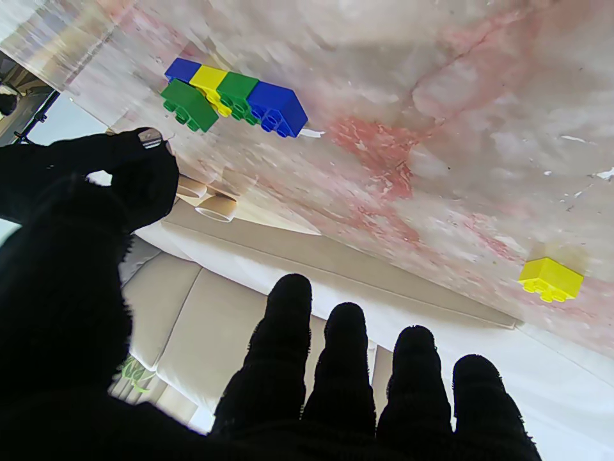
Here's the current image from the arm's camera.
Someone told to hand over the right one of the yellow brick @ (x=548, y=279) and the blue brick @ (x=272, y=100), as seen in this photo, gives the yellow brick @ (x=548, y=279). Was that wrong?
no
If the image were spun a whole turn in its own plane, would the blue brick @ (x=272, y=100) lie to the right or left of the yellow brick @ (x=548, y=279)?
left
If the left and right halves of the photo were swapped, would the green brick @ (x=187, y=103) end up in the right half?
yes
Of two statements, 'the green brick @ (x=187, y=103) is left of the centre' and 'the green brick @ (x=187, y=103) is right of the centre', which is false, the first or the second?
the second
